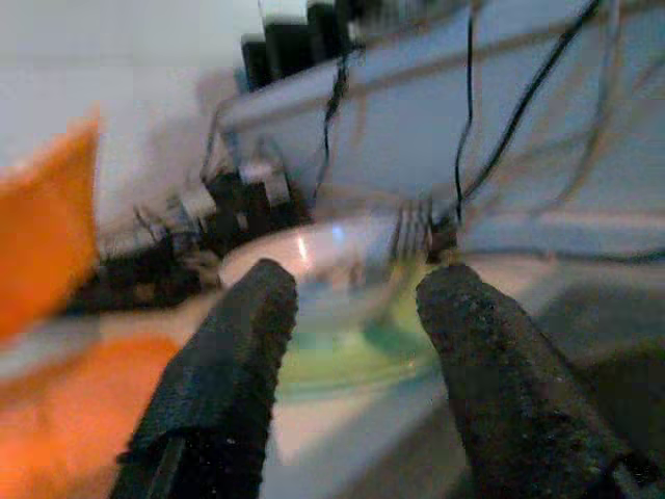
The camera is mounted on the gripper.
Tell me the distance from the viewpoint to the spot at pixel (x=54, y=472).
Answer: I'd say 0.222 meters.
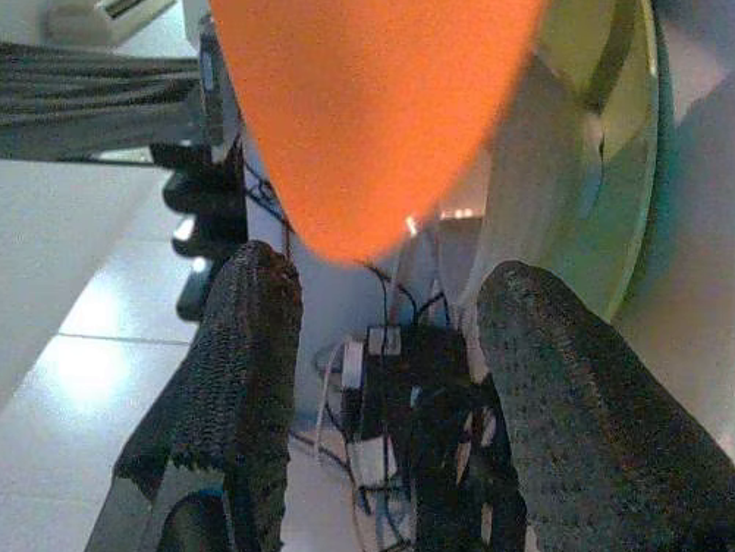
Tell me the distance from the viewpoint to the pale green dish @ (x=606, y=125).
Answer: I'd say 0.284 meters.
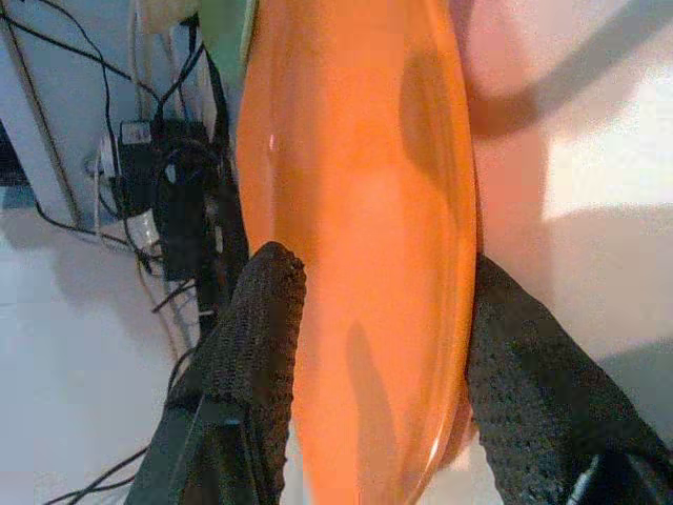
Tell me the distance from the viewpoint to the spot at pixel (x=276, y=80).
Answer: I'd say 0.215 meters.
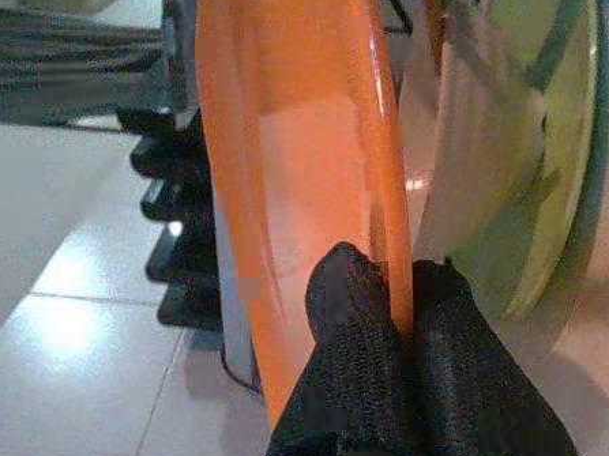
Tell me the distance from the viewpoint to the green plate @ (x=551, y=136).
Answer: I'd say 0.262 meters.
